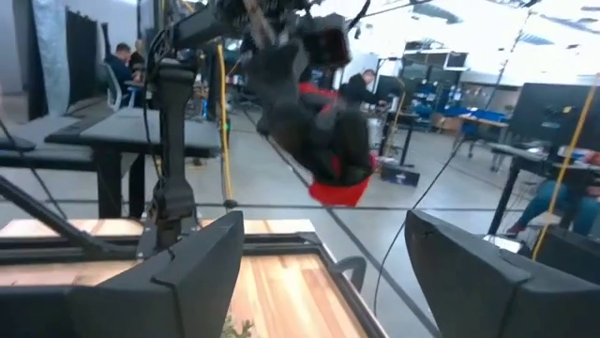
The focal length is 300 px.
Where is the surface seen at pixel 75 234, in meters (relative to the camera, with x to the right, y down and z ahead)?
(-0.447, 0.128, 0.606)

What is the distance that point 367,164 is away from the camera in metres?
0.274

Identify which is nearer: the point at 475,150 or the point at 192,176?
the point at 192,176

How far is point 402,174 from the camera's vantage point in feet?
14.659

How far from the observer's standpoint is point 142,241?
676 mm

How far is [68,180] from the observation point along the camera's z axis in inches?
111.83

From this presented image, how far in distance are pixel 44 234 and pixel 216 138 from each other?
0.658 m

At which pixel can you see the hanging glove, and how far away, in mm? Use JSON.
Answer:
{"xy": [330, 141], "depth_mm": 260}

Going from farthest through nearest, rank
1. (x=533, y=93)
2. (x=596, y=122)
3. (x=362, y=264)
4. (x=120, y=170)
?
(x=533, y=93), (x=596, y=122), (x=120, y=170), (x=362, y=264)

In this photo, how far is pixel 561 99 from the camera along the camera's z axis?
207.2 cm

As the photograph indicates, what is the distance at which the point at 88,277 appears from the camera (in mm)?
585

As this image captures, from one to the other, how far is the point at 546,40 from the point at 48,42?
22.911 feet

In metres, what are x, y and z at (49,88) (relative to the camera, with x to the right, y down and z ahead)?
(-3.513, -1.162, 4.257)

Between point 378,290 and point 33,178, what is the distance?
3.148 meters

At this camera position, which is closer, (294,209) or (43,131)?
(43,131)

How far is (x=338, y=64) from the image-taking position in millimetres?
336

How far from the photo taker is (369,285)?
212.6cm

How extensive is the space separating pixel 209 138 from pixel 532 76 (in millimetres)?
5251
